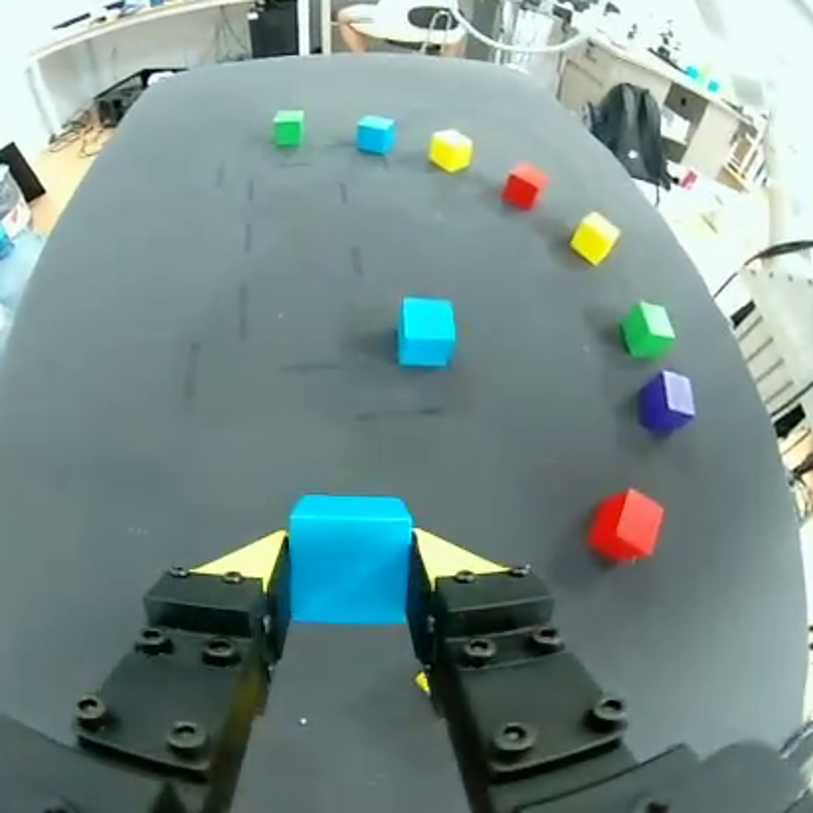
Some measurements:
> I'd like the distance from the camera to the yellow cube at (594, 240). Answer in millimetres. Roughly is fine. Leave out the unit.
300
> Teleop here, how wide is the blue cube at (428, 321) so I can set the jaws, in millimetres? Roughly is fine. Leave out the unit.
33
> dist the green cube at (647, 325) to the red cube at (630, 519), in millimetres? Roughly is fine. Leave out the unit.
148
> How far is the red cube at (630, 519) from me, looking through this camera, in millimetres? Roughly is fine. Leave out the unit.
179
